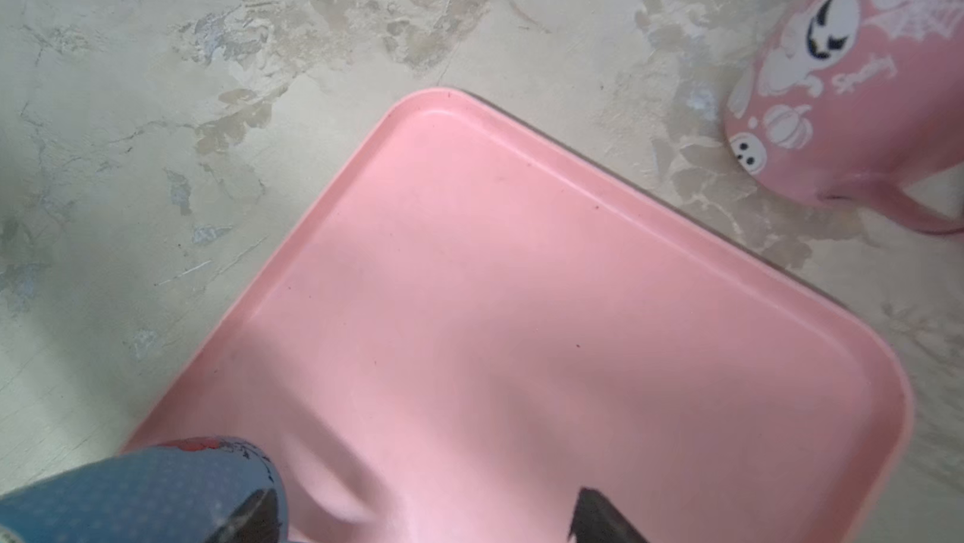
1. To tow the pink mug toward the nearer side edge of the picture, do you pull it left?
no
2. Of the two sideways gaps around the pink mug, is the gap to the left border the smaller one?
no
